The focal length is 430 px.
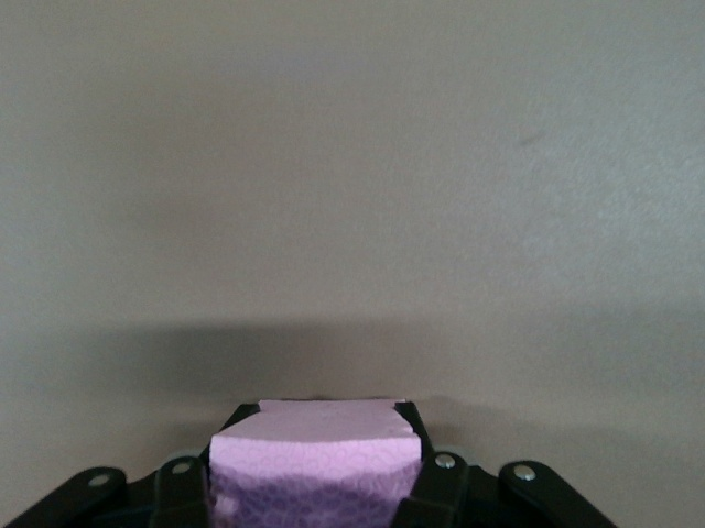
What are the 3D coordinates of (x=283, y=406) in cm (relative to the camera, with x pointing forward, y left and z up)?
(15.7, 2.6, -5.2)

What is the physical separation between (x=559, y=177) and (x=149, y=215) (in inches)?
6.98

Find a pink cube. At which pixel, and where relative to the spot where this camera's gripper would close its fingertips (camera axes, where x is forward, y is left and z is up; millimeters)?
(316, 462), offset (-56, -1, 10)

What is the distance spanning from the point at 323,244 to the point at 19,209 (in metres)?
0.159

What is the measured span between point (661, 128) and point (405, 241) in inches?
4.07

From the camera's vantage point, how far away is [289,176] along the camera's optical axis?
0.184 metres

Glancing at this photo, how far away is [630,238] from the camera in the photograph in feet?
0.519

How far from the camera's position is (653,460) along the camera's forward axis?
155 millimetres

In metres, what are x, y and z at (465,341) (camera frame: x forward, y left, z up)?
(0.169, -0.044, -0.030)

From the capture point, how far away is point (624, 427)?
157mm

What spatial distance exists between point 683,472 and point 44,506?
7.84 inches

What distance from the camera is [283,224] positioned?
0.184 meters

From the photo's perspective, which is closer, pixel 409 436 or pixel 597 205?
pixel 409 436

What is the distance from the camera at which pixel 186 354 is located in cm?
19.1

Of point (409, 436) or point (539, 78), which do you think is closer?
point (409, 436)

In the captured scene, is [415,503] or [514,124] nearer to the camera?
[415,503]

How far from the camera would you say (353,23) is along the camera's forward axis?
18.0 centimetres

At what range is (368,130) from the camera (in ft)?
0.583
